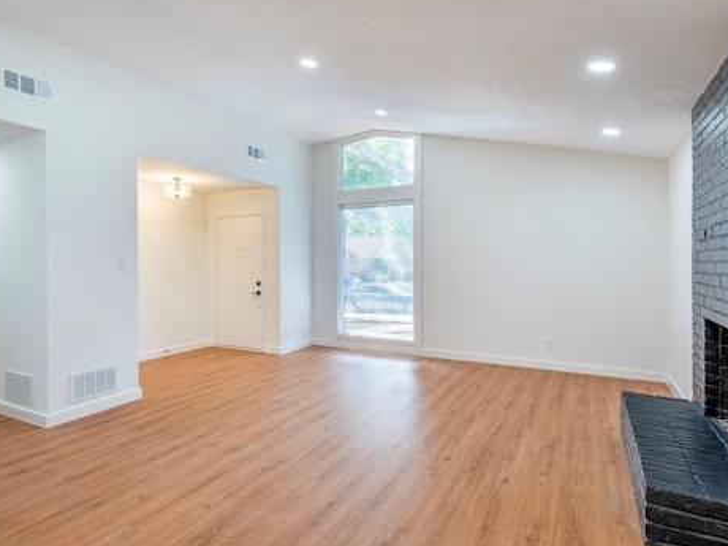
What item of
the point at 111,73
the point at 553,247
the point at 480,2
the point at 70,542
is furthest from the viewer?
the point at 553,247

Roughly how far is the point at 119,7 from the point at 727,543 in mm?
4560

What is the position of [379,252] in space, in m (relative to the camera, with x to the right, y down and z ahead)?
(0.20, -0.31, 7.35)

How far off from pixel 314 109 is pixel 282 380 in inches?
125

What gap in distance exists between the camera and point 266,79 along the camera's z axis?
15.1 ft

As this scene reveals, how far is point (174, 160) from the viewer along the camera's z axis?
4.93 meters

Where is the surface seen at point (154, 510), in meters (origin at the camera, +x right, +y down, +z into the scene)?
(-1.14, 1.28, 2.53)

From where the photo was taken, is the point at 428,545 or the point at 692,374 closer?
the point at 428,545

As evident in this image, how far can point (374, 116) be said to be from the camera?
5957mm

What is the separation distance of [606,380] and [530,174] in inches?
103

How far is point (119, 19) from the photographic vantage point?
11.1ft

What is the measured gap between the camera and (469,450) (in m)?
3.60

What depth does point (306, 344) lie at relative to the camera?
7.57m

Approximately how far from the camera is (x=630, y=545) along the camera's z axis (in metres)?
2.48

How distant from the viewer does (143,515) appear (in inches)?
97.5

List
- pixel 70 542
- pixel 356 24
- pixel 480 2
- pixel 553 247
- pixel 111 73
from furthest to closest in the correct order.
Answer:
pixel 553 247
pixel 111 73
pixel 356 24
pixel 480 2
pixel 70 542

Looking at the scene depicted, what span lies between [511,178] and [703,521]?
480 cm

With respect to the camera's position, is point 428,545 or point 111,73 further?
point 111,73

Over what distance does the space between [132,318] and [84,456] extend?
1571 mm

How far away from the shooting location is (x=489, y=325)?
6.67 meters

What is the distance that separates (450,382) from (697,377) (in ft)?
7.62

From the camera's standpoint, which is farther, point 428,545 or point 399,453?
point 399,453

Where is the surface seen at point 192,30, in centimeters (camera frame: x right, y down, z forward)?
(-131, -185, 355)
